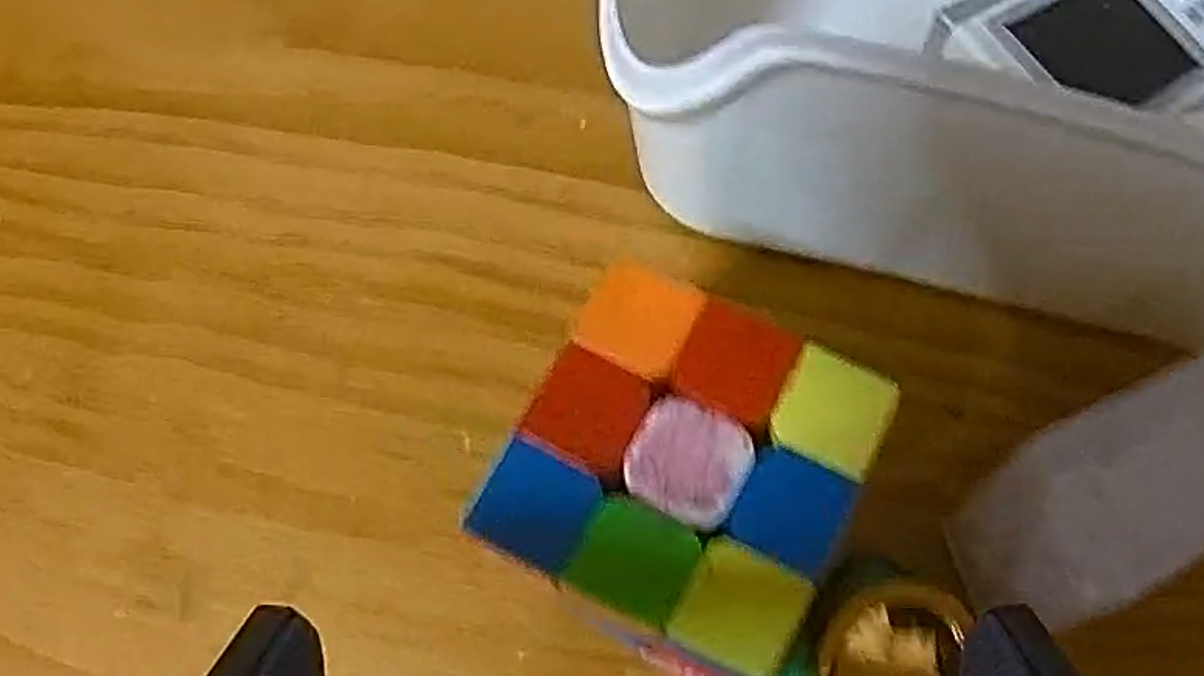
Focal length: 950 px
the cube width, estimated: 2.1 in
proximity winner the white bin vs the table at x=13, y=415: the white bin
